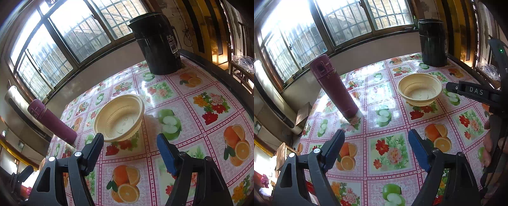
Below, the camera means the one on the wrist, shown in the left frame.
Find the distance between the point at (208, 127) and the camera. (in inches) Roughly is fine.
6 inches

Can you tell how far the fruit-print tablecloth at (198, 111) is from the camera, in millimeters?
189 millimeters

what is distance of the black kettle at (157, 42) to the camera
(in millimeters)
270 millimeters

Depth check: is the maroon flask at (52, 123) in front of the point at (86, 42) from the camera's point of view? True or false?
true

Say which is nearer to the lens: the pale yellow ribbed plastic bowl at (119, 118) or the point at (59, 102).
the pale yellow ribbed plastic bowl at (119, 118)

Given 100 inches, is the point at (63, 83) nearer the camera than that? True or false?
true

